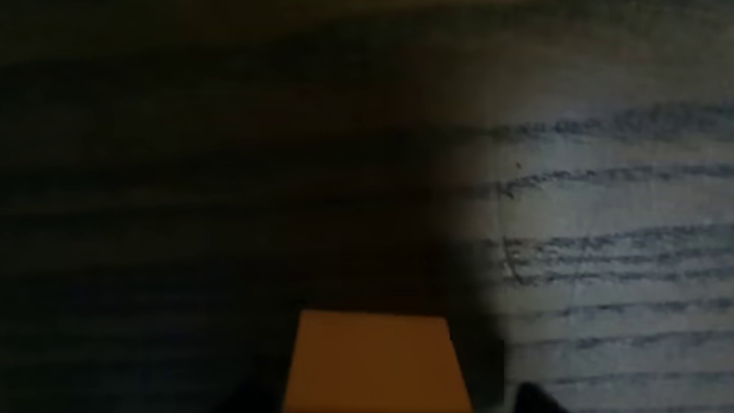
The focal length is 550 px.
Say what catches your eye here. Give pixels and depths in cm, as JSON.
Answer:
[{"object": "orange cube", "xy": [374, 398], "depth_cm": 7.5}]

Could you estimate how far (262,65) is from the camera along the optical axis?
0.272ft

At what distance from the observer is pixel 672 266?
9.5 cm

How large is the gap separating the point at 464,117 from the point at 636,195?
3.3 centimetres

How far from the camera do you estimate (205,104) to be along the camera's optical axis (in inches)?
3.33

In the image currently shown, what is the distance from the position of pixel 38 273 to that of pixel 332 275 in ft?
0.16

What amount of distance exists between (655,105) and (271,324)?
74 mm

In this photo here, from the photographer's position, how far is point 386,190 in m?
0.09

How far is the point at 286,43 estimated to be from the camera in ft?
0.27

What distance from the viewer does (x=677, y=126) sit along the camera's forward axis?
0.287ft

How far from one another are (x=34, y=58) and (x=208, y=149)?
28mm

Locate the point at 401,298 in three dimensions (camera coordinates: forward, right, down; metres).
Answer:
(0.096, 0.006, 0.016)

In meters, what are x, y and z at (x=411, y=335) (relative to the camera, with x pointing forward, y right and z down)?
(0.091, 0.007, 0.021)

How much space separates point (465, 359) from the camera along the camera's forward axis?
0.10m

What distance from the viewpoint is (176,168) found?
0.09 m
